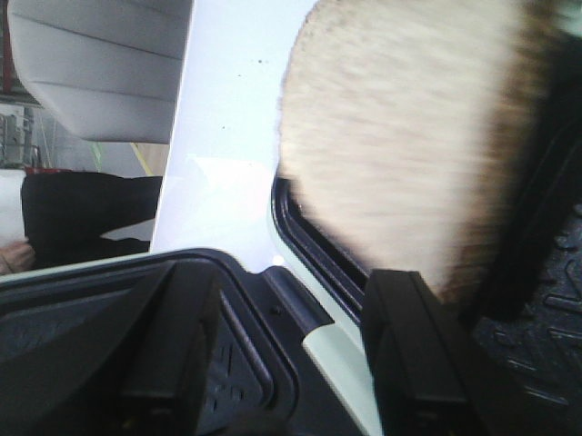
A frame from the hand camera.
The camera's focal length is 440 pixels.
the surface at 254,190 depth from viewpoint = 42.0 cm
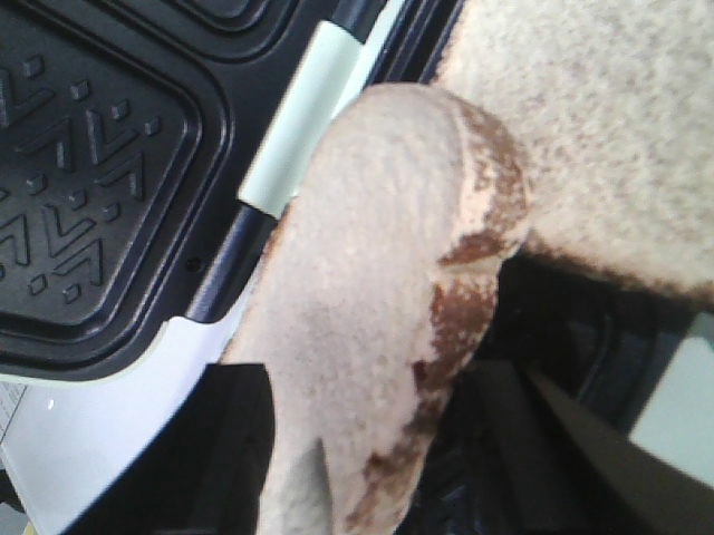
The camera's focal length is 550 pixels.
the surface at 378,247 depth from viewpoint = 12.9 cm
